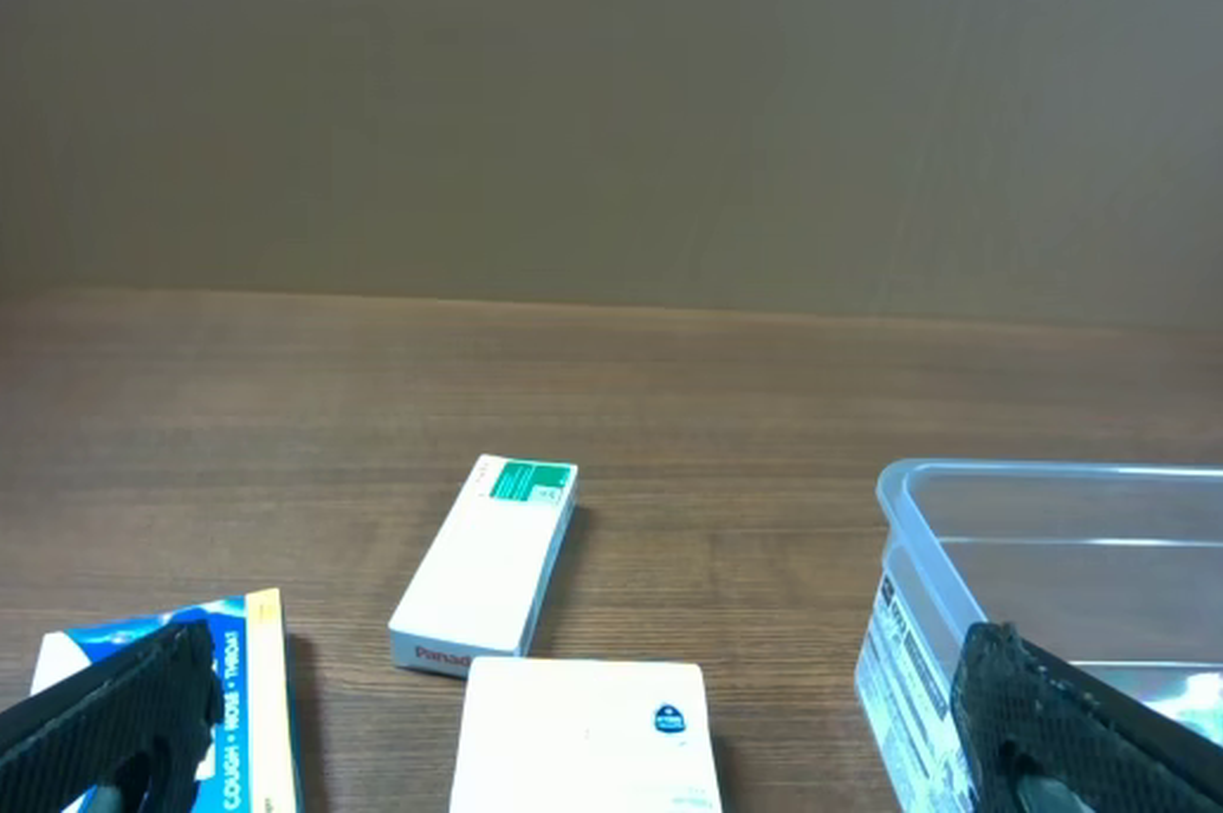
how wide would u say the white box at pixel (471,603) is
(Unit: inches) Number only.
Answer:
2.1
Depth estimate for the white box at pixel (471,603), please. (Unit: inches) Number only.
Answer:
11.8
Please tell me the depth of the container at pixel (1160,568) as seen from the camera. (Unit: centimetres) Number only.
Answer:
29.7
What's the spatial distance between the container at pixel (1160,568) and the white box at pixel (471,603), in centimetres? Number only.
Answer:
27.0
